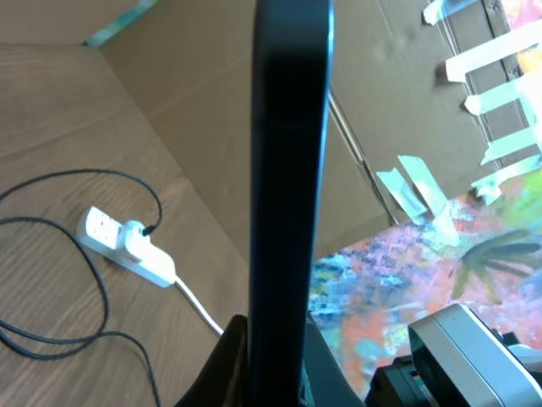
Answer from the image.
Is the surface at [95, 101] more remote from the camera than the surface at [239, 72]?

No

Need the farther of the surface at [318, 240] and the surface at [199, 91] from the camera.

The surface at [318, 240]

What's the camera's distance to the surface at [25, 201]?

Roughly 49 cm

Could you work out the distance between the surface at [95, 101] and the surface at [514, 27]?

Roughly 97 cm

What's the depth of the surface at [219, 138] in this frame?

Roughly 97 cm

